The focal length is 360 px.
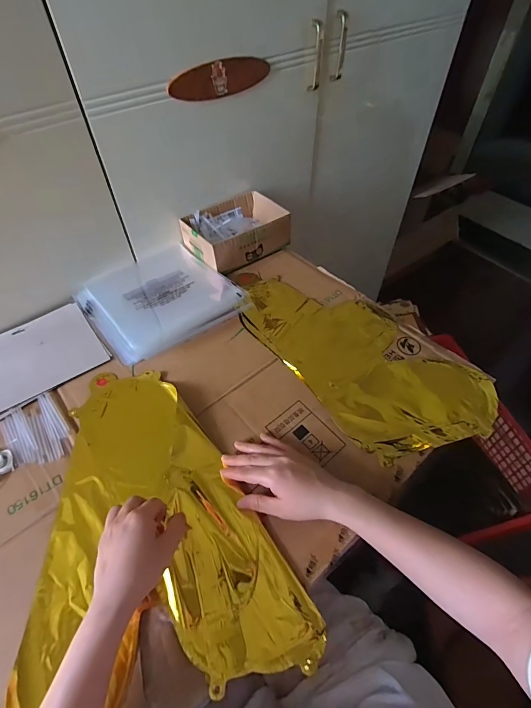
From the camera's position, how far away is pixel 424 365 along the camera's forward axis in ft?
1.843

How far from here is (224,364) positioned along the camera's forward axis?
565mm

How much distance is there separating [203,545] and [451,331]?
7.030 ft

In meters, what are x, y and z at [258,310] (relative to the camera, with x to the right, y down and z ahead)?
(-0.011, -0.076, 0.632)

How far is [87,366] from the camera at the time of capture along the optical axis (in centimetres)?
56.5

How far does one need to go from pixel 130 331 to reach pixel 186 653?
43.2cm

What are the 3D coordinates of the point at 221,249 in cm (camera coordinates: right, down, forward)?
(-8.1, -19.2, 66.1)

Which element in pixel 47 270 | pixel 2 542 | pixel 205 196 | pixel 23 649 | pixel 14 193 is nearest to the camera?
pixel 23 649

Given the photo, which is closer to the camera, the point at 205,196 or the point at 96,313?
the point at 96,313

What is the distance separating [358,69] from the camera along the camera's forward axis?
4.005 feet

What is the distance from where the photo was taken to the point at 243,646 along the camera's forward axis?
1.178 feet

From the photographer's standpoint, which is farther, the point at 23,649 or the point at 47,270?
the point at 47,270

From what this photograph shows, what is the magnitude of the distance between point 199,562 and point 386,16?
1468 mm

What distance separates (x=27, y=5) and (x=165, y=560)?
0.748m

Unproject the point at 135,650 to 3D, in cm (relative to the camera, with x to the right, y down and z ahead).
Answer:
(-12.7, 28.9, 35.2)

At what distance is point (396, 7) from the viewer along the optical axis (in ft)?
3.386

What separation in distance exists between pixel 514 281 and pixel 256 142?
65.05 inches

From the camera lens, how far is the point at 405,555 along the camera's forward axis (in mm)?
382

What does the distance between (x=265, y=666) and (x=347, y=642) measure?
0.217 m

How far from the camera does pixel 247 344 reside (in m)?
0.585

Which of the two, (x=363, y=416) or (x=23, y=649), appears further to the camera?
(x=363, y=416)

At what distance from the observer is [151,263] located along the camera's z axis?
73.6 cm

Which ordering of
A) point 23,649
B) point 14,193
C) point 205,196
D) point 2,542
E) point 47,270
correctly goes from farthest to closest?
point 205,196
point 47,270
point 14,193
point 2,542
point 23,649
